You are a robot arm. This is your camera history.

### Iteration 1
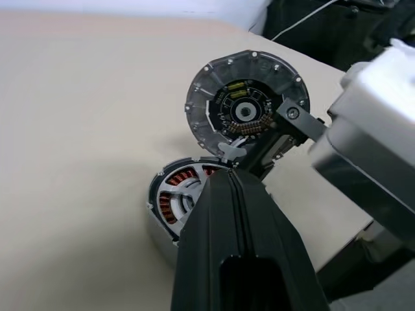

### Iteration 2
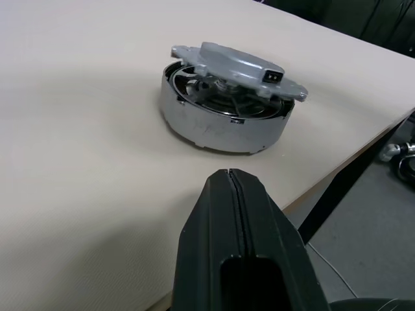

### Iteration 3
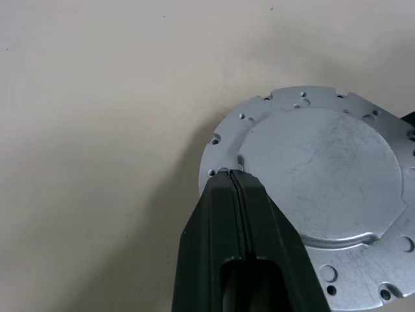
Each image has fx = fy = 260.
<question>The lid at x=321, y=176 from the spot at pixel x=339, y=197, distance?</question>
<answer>10 mm</answer>
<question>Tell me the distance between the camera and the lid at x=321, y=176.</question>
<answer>98 mm</answer>
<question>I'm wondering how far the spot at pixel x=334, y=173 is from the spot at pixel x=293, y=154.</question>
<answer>17 mm</answer>
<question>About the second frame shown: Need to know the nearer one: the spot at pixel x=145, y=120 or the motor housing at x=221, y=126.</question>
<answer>The motor housing at x=221, y=126</answer>
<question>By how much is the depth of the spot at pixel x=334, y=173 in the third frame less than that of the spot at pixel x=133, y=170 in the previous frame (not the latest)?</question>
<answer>33 mm</answer>
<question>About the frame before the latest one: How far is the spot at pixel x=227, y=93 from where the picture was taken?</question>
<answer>150 mm</answer>
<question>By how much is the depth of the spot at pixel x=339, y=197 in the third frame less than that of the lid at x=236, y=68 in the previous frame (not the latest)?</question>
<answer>56 mm</answer>
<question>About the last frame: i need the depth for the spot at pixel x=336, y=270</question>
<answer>82 mm</answer>
